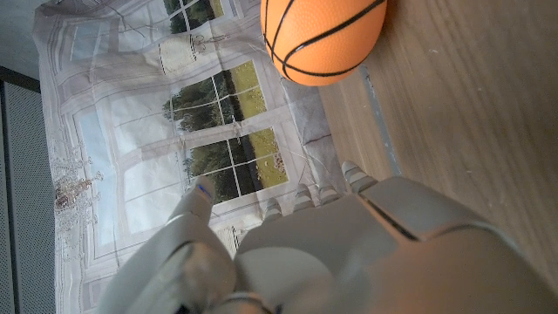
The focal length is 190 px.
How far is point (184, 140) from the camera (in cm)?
50.6
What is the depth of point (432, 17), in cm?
13.4
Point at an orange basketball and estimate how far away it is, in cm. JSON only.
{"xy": [320, 33], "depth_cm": 14.9}
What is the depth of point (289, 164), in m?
0.50
